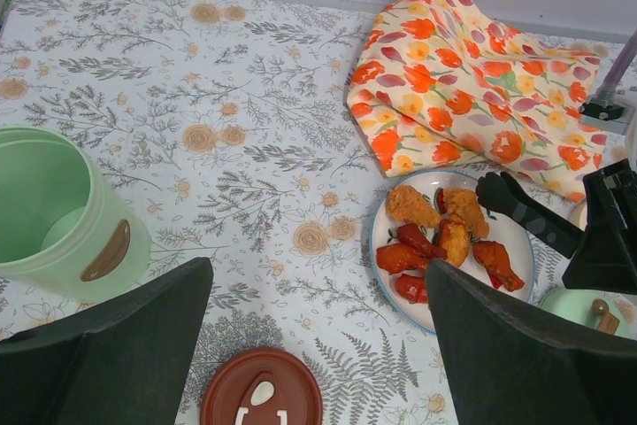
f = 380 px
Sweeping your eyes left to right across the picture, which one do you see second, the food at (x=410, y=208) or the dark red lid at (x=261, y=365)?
the food
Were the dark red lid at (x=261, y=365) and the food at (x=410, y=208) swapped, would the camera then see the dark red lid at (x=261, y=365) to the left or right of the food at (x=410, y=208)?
right
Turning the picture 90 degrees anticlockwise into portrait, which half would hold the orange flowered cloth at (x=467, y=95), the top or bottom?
top
